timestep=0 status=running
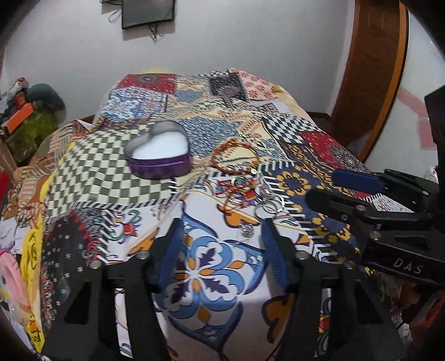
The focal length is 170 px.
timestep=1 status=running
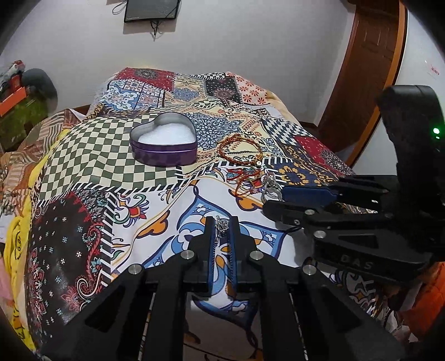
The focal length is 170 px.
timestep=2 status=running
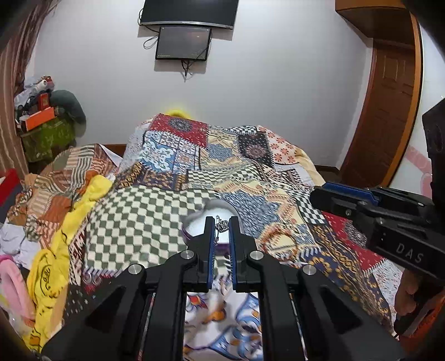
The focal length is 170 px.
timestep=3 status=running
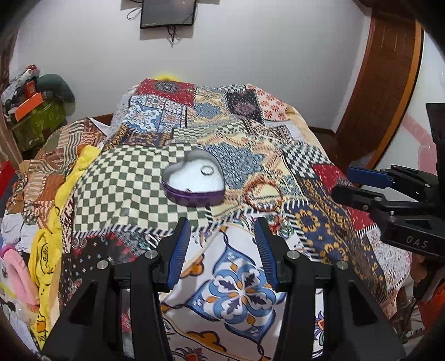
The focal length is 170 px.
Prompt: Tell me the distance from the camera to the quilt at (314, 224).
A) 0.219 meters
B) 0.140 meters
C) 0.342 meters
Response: A

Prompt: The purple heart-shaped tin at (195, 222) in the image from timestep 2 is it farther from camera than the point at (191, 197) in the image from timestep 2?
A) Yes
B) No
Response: B

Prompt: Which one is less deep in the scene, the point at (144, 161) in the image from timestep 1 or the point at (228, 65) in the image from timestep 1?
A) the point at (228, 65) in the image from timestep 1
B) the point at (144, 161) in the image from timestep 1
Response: B

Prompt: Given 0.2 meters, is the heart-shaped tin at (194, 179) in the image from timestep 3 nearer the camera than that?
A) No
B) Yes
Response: A

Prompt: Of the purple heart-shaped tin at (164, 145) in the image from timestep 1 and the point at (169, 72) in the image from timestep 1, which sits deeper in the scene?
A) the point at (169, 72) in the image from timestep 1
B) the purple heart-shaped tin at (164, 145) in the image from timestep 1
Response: A

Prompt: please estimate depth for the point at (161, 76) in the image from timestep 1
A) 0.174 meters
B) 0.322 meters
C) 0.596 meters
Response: C

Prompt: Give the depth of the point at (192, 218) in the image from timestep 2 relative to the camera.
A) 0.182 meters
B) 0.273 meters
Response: B

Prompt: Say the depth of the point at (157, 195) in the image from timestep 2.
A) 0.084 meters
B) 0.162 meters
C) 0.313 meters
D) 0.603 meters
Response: C

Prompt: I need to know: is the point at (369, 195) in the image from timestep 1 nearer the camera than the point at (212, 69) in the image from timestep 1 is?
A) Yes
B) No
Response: A

